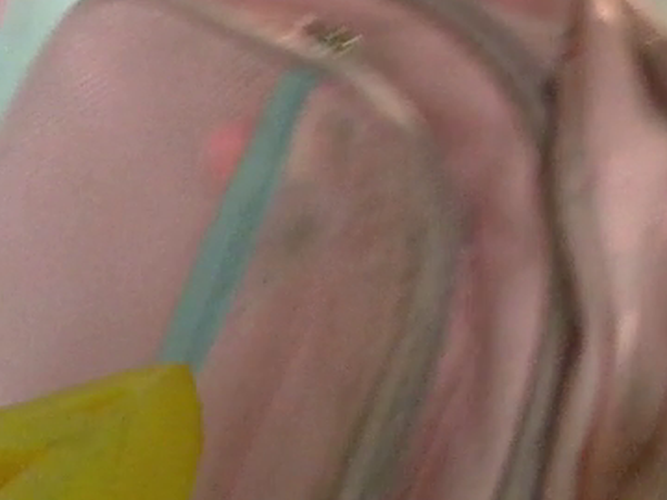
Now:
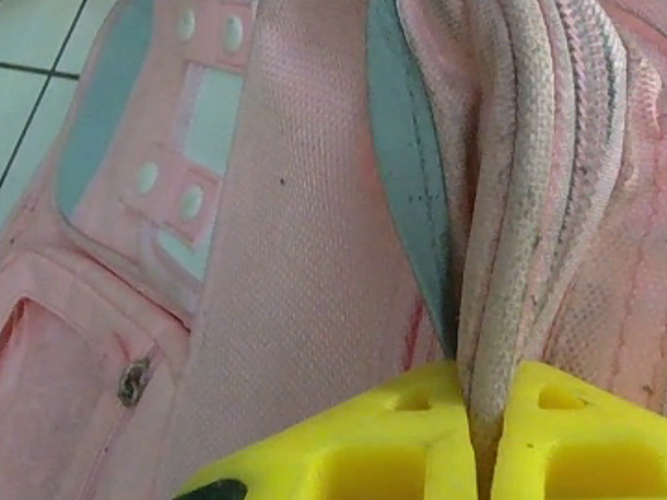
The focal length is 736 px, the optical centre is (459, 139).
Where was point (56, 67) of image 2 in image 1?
out of view
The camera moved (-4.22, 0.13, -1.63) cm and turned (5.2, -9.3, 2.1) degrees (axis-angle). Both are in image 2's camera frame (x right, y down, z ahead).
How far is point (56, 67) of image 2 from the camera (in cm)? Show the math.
In image 1: out of view, so can't triangulate
Depth ≈ 45.4 cm
